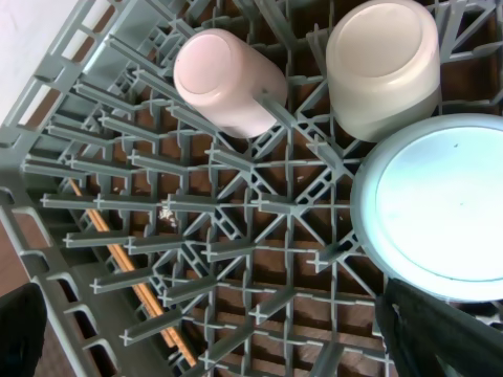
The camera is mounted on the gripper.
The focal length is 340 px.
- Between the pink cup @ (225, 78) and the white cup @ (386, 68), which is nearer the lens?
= white cup
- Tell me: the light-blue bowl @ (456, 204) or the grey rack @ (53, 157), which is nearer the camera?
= light-blue bowl
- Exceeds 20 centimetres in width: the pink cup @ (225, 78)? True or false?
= false
